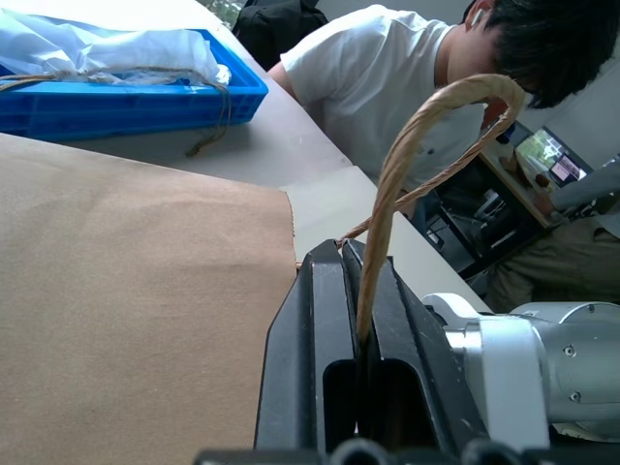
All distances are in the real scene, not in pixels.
Question: distance the point at x=53, y=25 and the point at x=573, y=355
Answer: 0.417 meters.

Question: Measure how far the point at x=365, y=344 and the point at x=157, y=304 are from each other.
Answer: 0.093 meters.

Question: How far away from the viewer does the point at x=365, y=344 sit?
Answer: 0.064 meters.

Question: Is distance camera to the point at x=573, y=355 smaller than 0.4 meters? (yes/no)
Answer: Yes.

Question: The point at x=157, y=304 and the point at x=333, y=304: which of them is farther from the lens?
Answer: The point at x=157, y=304.

Question: Which is the far one, the point at x=162, y=289 or the point at x=447, y=35?
Answer: The point at x=447, y=35.

